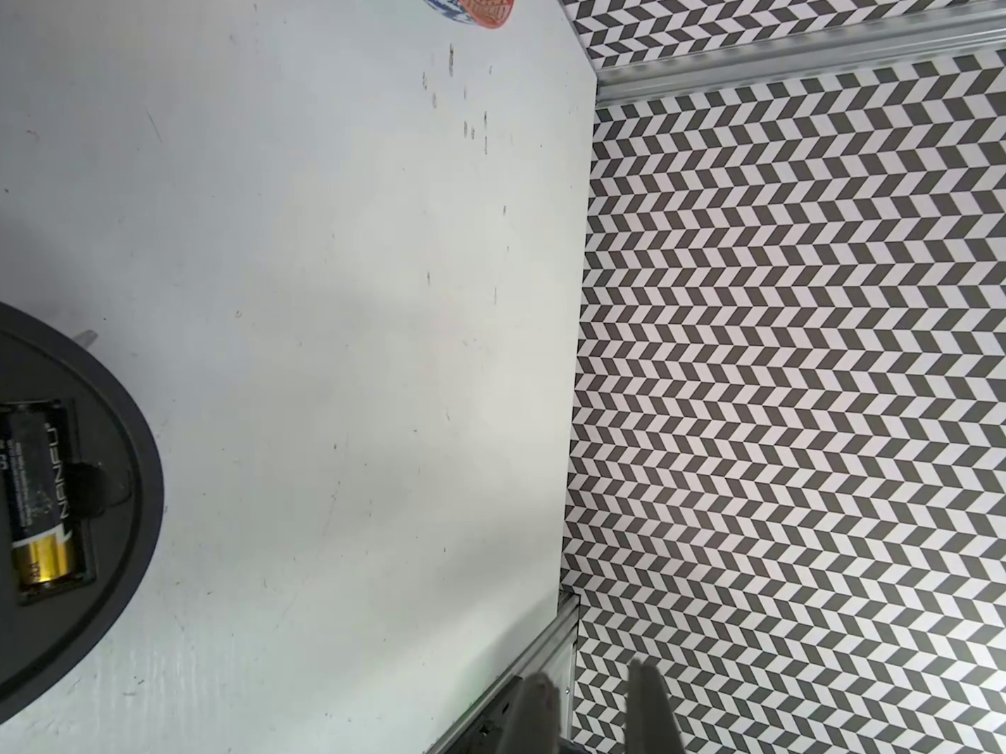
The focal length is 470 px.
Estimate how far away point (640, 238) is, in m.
0.692
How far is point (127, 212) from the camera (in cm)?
19.9
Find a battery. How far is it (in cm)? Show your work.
Pixel: (46, 548)
Opposite edges: (28, 401), (50, 584)
Size in pixels = sqrt((50 - 28)**2 + (584 - 401)**2) = 184 px
True size ~ 5.3 cm
Depth = focal length * true size / size in pixels = 470 * 5.3 / 184 = 13.5 cm
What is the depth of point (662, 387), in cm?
69.5
